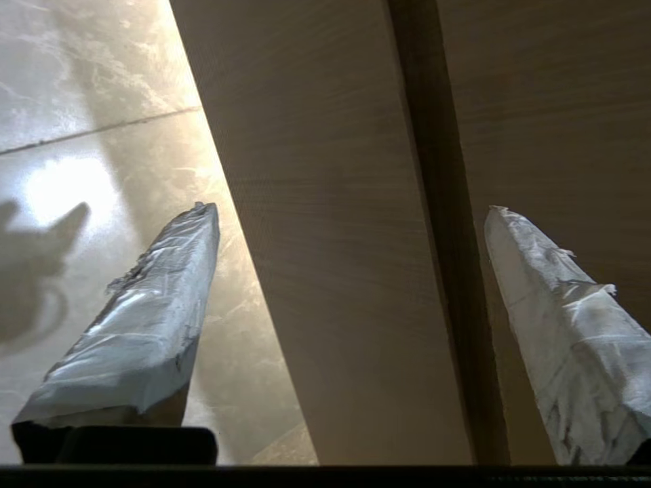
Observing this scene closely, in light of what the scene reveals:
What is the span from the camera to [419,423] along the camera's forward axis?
1.161 ft

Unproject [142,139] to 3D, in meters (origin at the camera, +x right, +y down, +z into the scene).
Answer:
(-0.257, -0.146, 0.605)

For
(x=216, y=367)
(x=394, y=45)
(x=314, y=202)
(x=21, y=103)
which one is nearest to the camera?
(x=394, y=45)

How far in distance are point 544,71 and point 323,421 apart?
43.9 centimetres

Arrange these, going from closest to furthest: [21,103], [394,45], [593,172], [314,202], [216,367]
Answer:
1. [593,172]
2. [394,45]
3. [314,202]
4. [21,103]
5. [216,367]

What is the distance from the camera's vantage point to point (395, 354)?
0.344m

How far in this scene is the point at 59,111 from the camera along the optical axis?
54.4 centimetres

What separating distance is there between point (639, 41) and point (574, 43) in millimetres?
21

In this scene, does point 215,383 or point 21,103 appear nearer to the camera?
point 21,103

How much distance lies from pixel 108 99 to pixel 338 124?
1.402ft

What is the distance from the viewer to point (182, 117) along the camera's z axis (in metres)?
0.635

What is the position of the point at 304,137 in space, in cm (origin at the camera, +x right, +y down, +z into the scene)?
(-1.6, -8.0, 32.8)

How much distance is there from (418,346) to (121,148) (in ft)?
1.597

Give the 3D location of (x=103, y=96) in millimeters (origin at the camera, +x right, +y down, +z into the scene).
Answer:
(-296, -196, 572)

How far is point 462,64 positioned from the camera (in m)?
0.202

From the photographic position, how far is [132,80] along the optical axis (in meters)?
0.592

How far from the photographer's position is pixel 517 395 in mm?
258

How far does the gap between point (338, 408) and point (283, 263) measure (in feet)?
0.544

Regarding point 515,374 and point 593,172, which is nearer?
point 593,172

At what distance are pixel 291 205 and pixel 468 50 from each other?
211 mm

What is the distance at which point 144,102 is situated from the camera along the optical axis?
60.4cm

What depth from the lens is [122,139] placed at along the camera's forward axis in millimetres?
590
